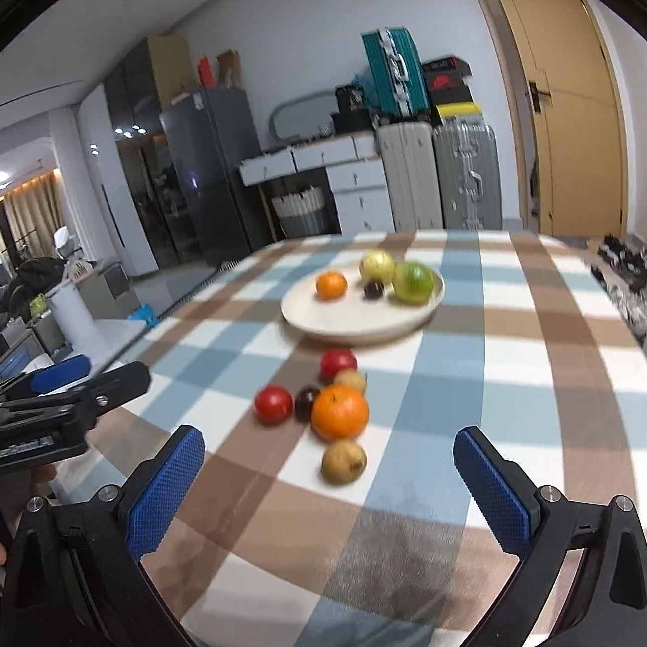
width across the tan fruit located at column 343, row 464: 2.8 centimeters
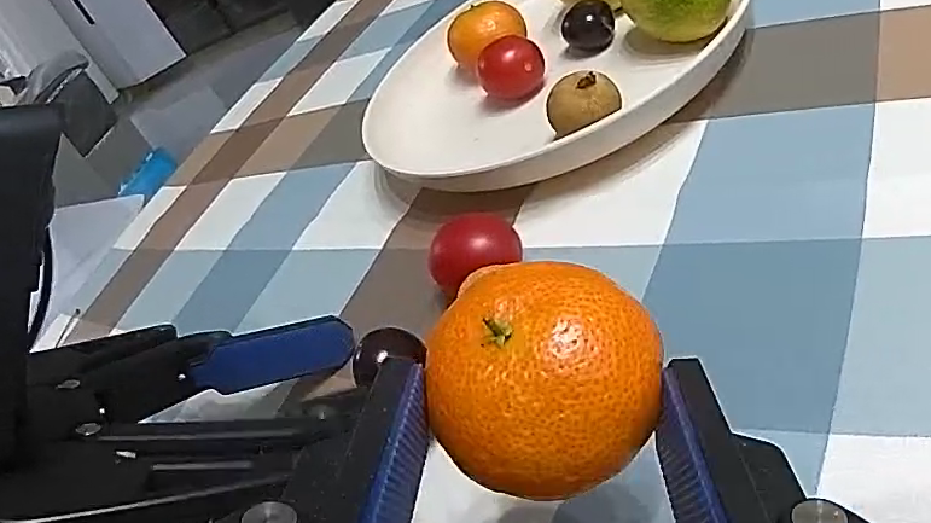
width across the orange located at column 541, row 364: 3.8 centimeters
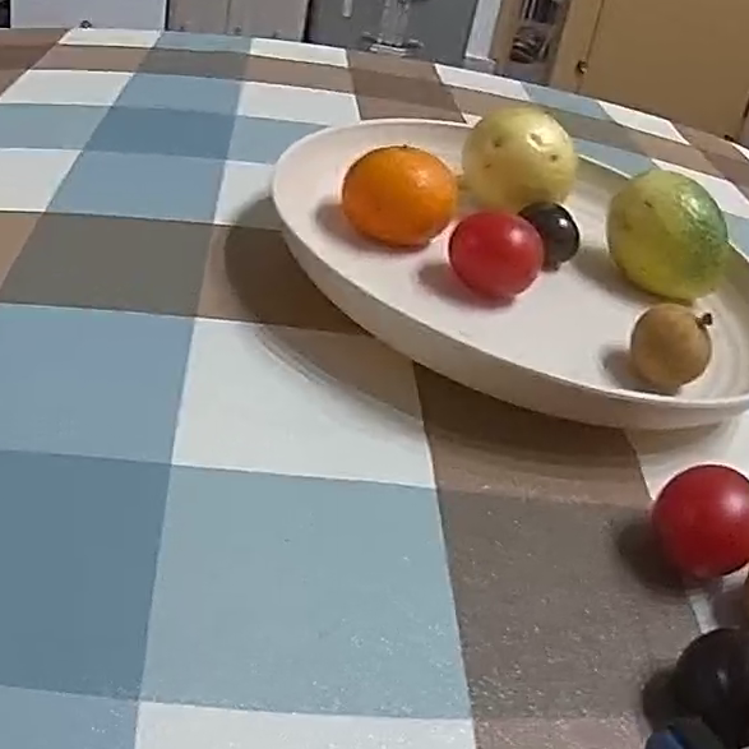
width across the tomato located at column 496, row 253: 3.0 centimeters
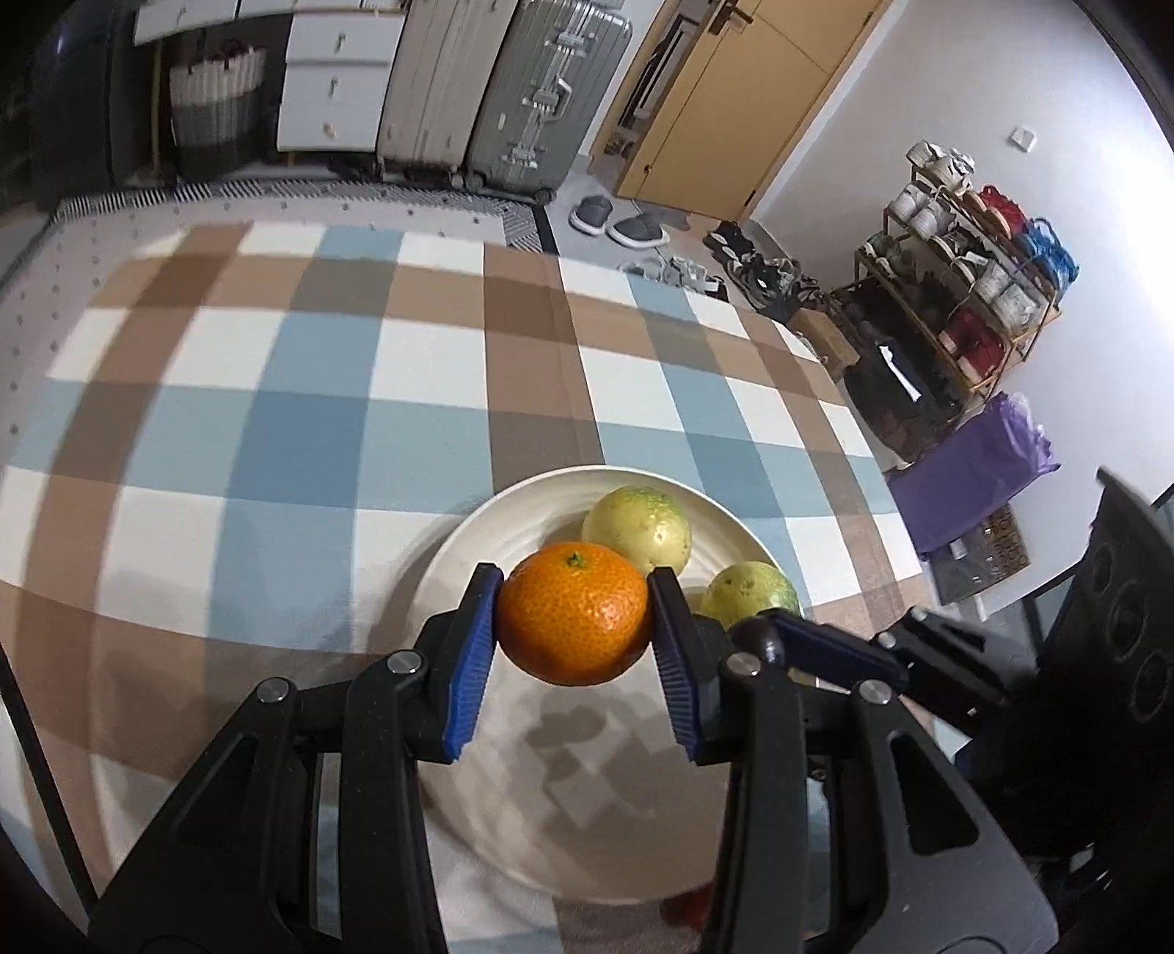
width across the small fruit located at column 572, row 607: 3.8 centimeters
